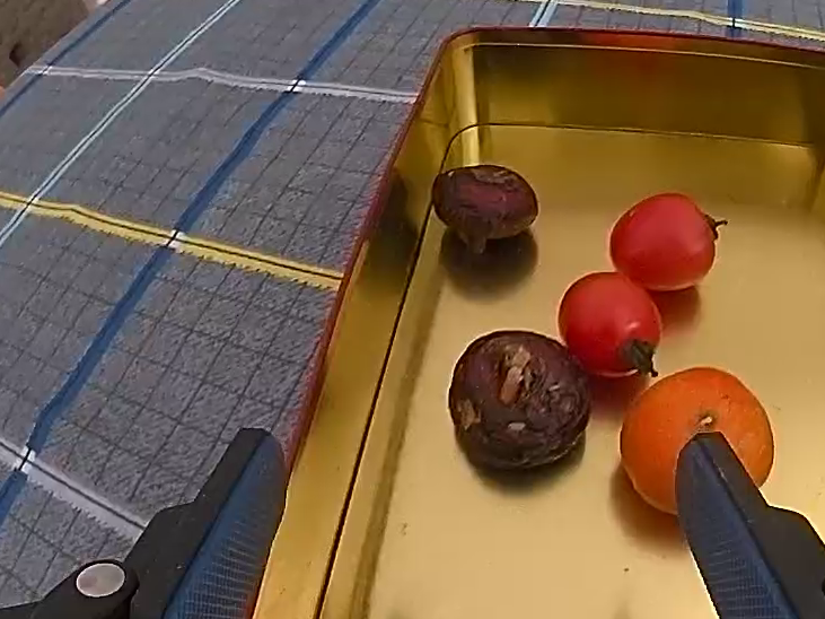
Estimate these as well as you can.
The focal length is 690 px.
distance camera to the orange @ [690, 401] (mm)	162
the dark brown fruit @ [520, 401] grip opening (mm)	37
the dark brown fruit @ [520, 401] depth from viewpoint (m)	0.175
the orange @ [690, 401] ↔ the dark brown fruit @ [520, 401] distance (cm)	4.3
